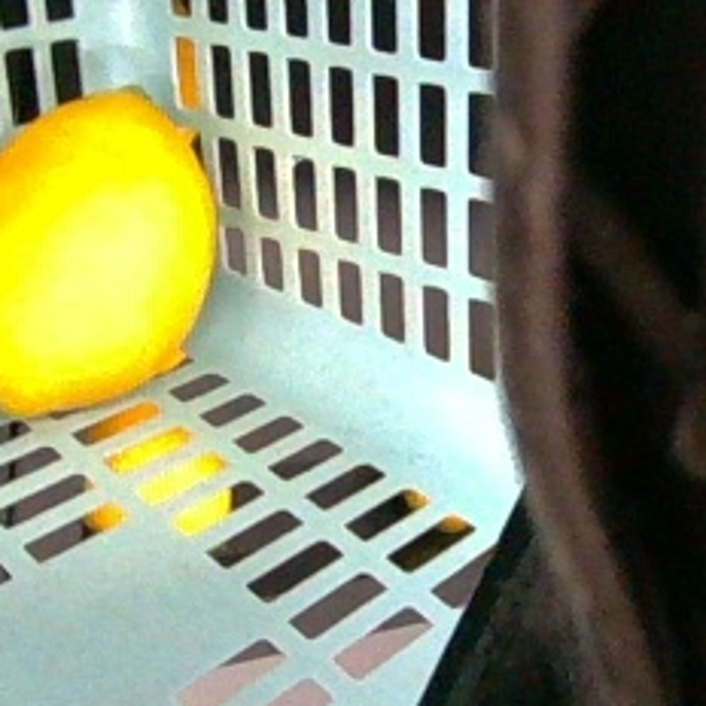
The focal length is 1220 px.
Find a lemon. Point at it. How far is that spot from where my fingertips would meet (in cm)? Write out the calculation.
Where the fingertips would meet: pixel (634, 427), depth ≈ 10.2 cm
Lemon: pixel (80, 254), depth ≈ 28.9 cm
Forward = object depth - fingertip depth = 28.9 - 10.2 = 18.7 cm
Right of the fingertips ≈ -11.3 cm
Down from the fingertips ≈ -0.7 cm
Total distance = sqrt(forward^2 + right^2 + down^2) = sqrt(18.7^2 + (-11.3)^2 + (-0.7)^2) = 21.9 cm
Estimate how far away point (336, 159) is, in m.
0.295
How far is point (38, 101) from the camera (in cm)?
31.4
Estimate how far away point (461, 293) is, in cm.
28.4
